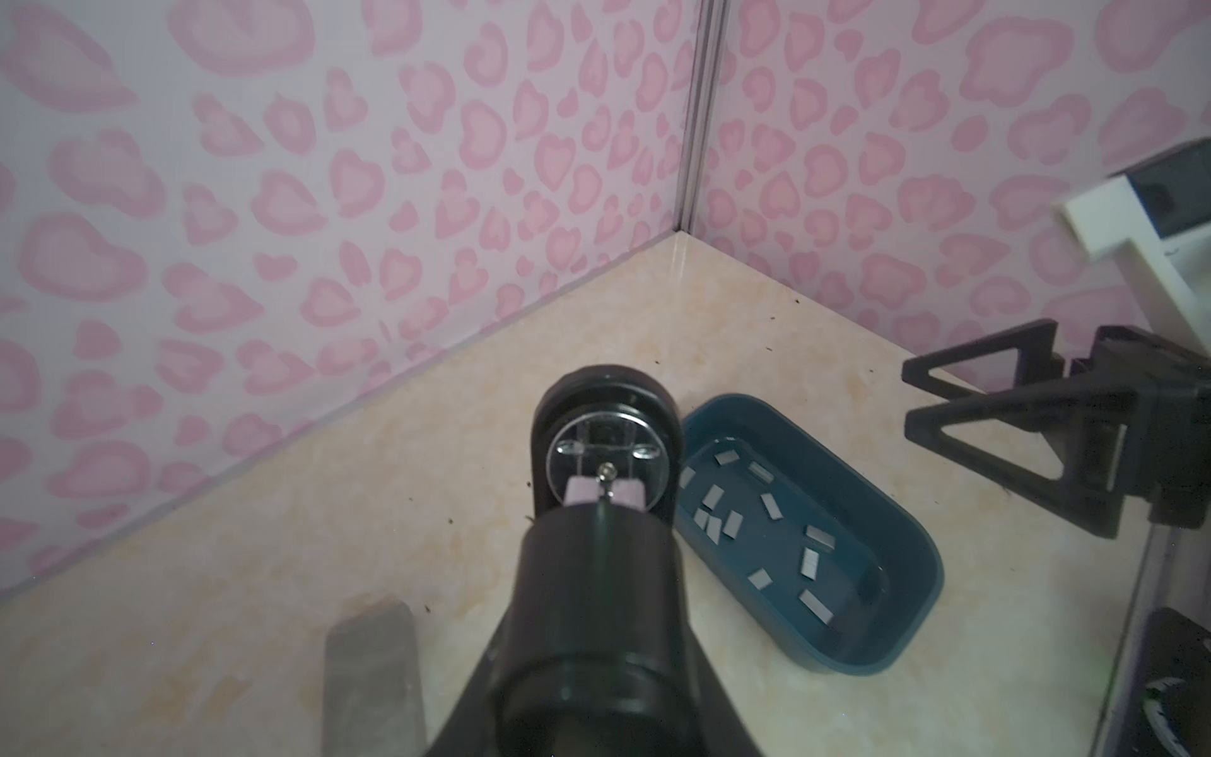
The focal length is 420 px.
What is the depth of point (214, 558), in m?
0.436
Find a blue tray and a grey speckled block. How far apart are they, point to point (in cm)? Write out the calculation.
Blue tray: at (877, 581), depth ≈ 40.4 cm
Grey speckled block: at (372, 666), depth ≈ 34.2 cm
Difference across the image ≈ 45.2 cm
Depth difference = 40.4 − 34.2 = 6.2 cm
Total distance = √(difference across the image² + depth difference²) = √(45.2² + 6.2²) = 45.6 cm
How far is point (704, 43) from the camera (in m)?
0.658
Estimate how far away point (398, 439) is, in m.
0.527
